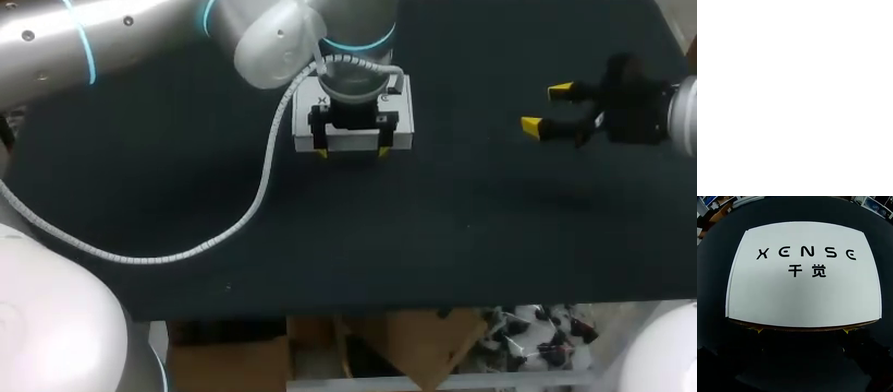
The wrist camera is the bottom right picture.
The camera depth at the point at 858,315 is 6.7 centimeters.
Taking depth into account, the point at 860,287 and the point at 801,325 are 6.8 centimeters apart.
The flat white cardboard box near 804,290 has a depth from the camera of 7.8 centimeters.
The point at 803,294 has a depth from the camera of 7.8 centimeters.
From where the picture was taken, the point at 854,233 is about 8.6 centimeters away.
The 3D distance between the flat white cardboard box near 804,290 and the point at 854,233 comes to 11.4 centimeters.
The distance from the point at 858,315 to the point at 797,301 is 5.9 centimeters.
The straight-line distance between the point at 803,294 and the point at 846,287 is 4.1 centimeters.
